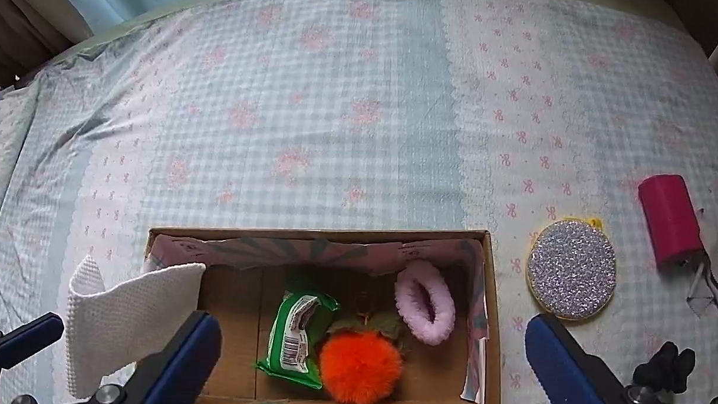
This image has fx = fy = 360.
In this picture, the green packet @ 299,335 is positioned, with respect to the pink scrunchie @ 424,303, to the left.
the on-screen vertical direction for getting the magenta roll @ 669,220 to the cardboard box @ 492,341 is down
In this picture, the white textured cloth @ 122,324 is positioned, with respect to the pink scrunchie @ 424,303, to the left.
